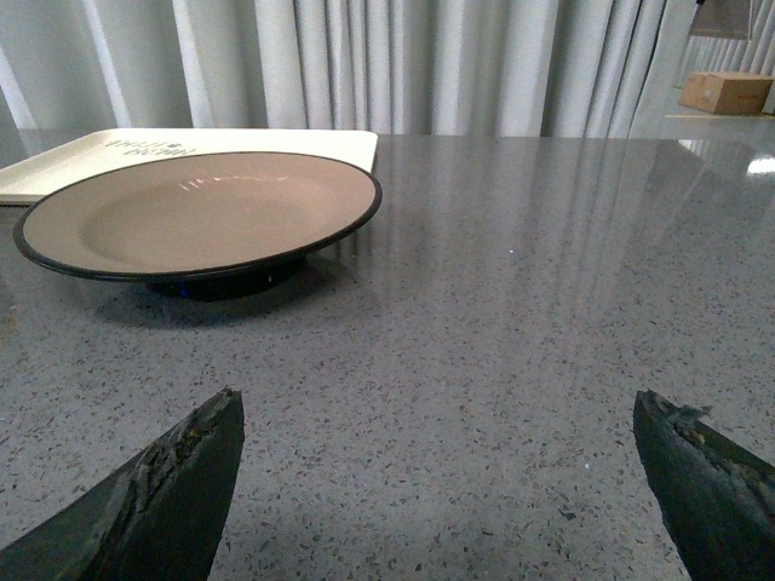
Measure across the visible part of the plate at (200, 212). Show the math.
Actual size ≈ 21.0 cm
Edge pixels: (15, 226), (360, 226)
Size in pixels = 360 - 15 = 345 px
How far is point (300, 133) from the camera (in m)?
0.687
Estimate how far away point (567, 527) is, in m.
0.172
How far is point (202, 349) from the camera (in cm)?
26.5
